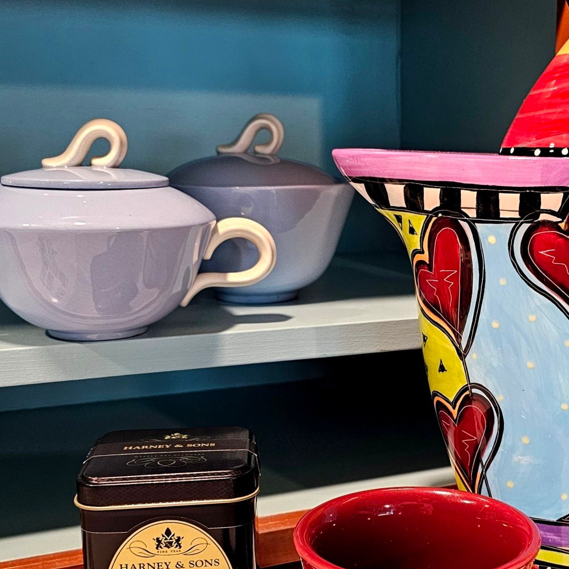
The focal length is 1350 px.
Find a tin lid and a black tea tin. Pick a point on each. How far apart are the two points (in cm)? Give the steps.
Tin lid: pixel (170, 467), depth ≈ 55.9 cm
Black tea tin: pixel (166, 555), depth ≈ 56.0 cm
Gap across the image ≈ 3.7 cm
Depth gap = 56.0 − 55.9 = 0.1 cm
Straight-line distance = √(gap across the image² + depth gap²) = √(3.7² + 0.1²) = 3.7 cm
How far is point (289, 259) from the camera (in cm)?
74.3
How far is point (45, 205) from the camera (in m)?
0.597
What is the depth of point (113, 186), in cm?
61.4
